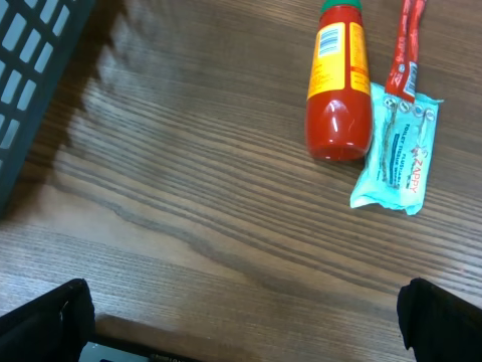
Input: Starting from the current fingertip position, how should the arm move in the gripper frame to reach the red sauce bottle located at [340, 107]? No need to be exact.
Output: 3 inches to the right, 0 inches up, 8 inches forward
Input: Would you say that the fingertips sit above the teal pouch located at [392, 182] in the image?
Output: no
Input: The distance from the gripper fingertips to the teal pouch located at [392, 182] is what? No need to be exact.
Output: roughly 10 inches
